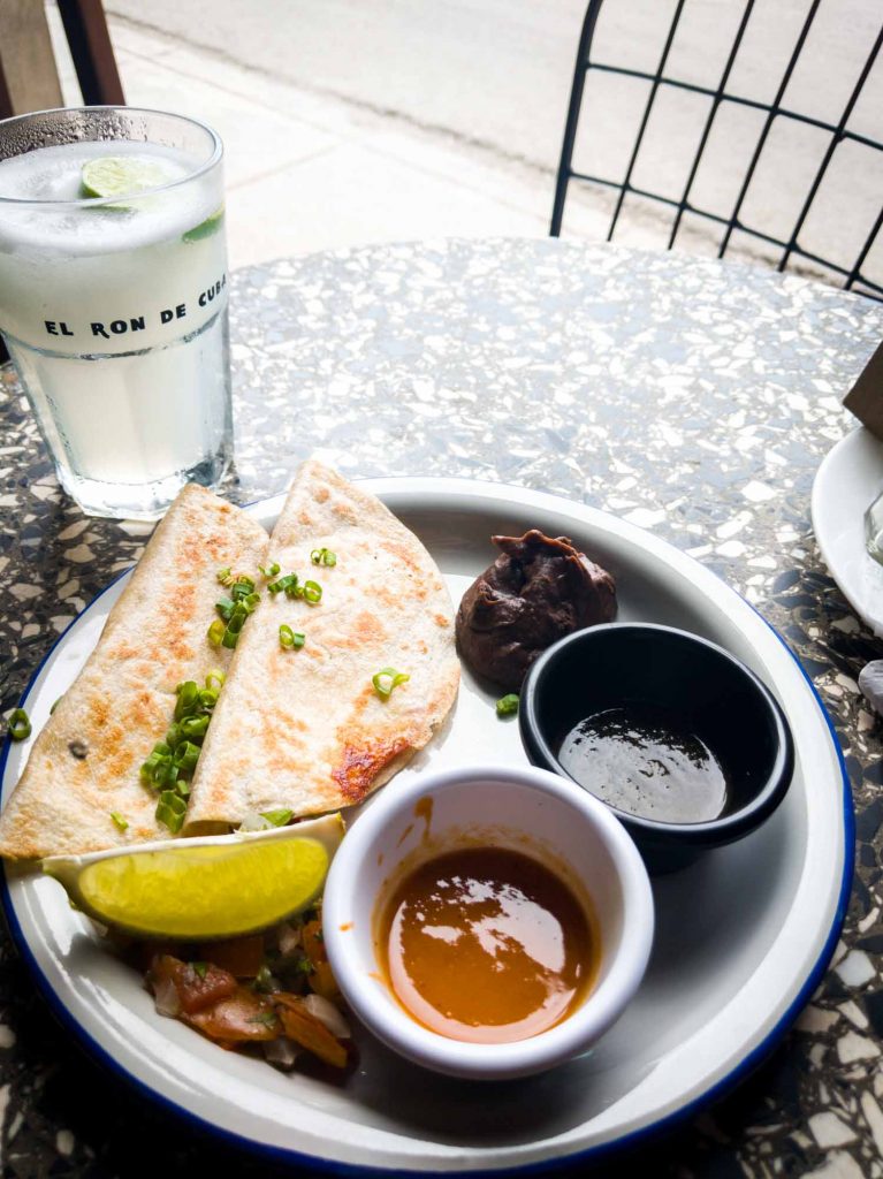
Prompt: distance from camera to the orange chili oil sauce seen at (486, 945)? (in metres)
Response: ~0.331 metres

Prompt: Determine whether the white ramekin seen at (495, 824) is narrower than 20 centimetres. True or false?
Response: true

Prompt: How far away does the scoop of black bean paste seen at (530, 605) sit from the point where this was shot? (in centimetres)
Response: ~40.4 centimetres

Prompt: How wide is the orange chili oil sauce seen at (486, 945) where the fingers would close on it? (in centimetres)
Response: ~5.6 centimetres

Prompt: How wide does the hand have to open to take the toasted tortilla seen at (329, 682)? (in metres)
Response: ~0.066 metres

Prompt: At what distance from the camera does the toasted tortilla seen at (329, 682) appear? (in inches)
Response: ~15.9 inches

